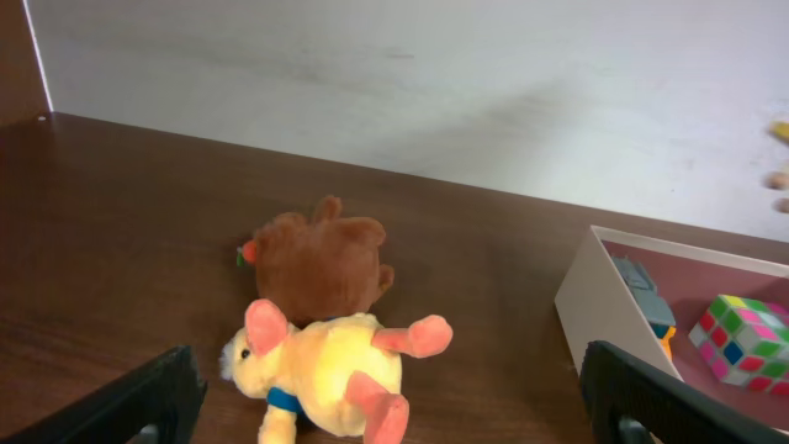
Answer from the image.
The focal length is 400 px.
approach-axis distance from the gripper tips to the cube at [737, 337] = 190 millimeters
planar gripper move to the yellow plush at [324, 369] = 38 millimeters left, 97 millimeters down
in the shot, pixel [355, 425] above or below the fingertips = below
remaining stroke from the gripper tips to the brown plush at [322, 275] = 173 millimeters
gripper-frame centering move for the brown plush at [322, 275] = 52 millimeters left, 90 millimeters down
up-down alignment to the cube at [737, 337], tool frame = 164 millimeters down
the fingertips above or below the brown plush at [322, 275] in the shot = below
